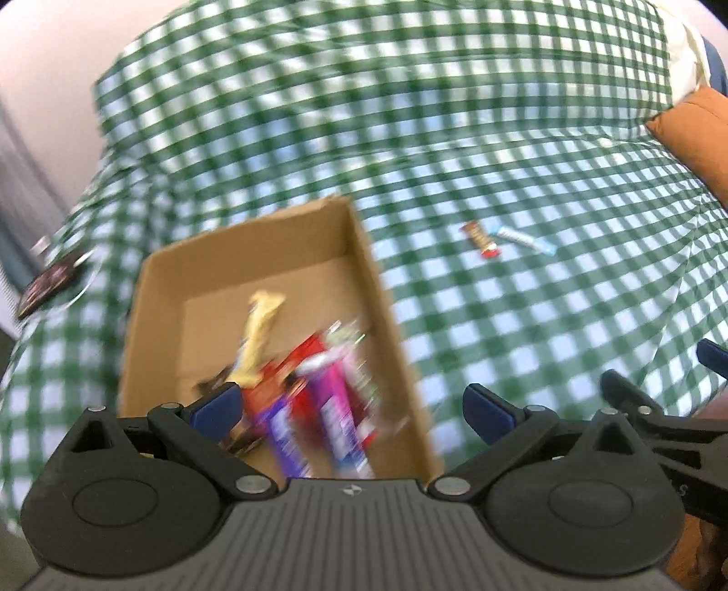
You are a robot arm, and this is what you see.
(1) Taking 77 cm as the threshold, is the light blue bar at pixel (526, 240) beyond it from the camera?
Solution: no
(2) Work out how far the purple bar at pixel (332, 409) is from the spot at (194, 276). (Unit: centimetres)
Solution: around 28.5 cm
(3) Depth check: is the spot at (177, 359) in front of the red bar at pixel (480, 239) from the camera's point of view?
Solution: yes
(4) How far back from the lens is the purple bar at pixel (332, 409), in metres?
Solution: around 0.317 m
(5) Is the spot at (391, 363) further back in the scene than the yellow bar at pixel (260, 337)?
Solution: no
